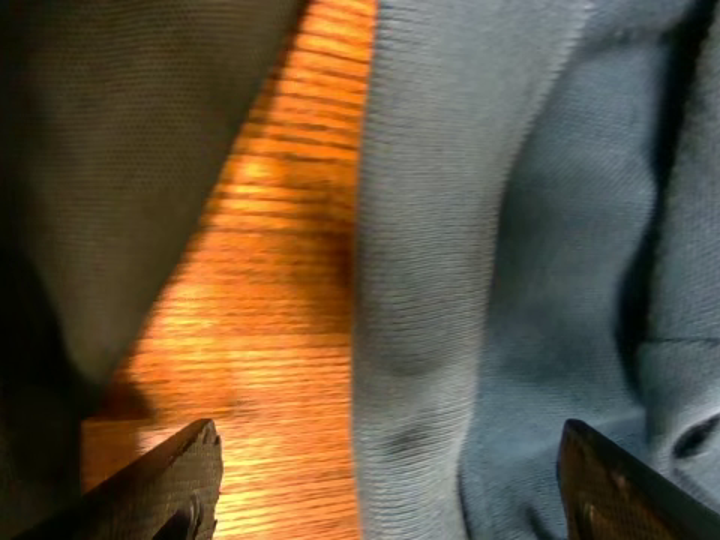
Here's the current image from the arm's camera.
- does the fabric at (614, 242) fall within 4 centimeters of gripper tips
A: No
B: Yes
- A
